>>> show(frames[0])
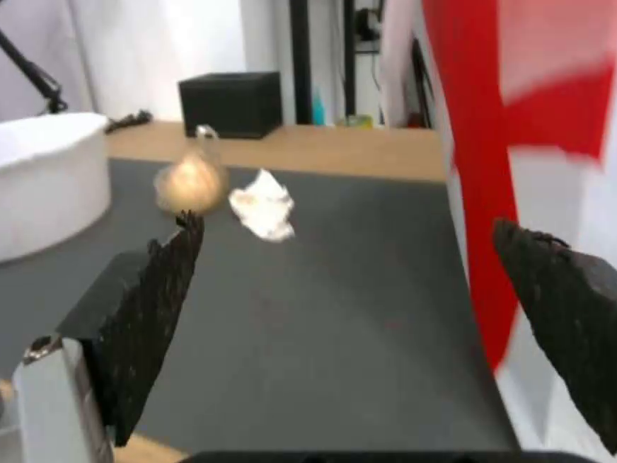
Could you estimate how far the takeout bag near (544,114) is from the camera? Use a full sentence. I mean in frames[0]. The takeout bag near (544,114) is at a depth of 143 millimetres.
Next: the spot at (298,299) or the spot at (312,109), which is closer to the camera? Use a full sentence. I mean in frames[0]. Of the spot at (298,299) and the spot at (312,109), the shallower in depth is the spot at (298,299).
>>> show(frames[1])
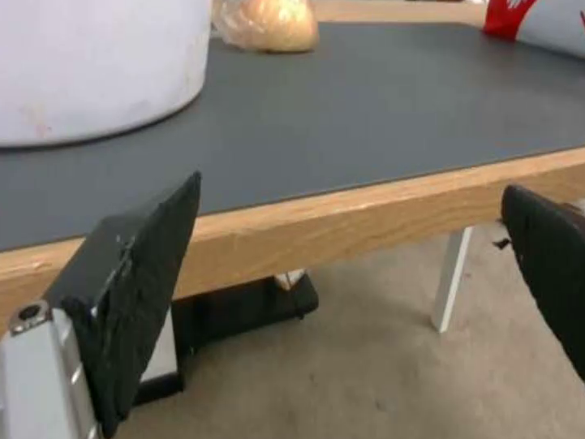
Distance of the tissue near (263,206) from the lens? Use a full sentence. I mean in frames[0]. The camera's distance to the tissue near (263,206) comes out to 446 millimetres.
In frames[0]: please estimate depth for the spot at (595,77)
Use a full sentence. From where the picture was taken, the spot at (595,77) is about 127 millimetres away.
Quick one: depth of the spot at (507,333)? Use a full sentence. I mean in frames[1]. The distance between the lens and the spot at (507,333) is 1251 millimetres.
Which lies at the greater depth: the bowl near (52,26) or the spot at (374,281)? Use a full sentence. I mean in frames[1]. Comparing the spot at (374,281) and the bowl near (52,26), the more distant object is the spot at (374,281).
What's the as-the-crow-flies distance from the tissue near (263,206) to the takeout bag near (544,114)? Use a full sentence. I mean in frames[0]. In the real scene, the tissue near (263,206) and the takeout bag near (544,114) are separated by 342 millimetres, point to point.
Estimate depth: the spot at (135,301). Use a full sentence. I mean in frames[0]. The spot at (135,301) is at a depth of 86 millimetres.
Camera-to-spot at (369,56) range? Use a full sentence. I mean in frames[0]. The z-distance from the camera to the spot at (369,56) is 1848 millimetres.
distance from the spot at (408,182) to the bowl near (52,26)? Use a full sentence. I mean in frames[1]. distance from the spot at (408,182) to the bowl near (52,26) is roughly 189 millimetres
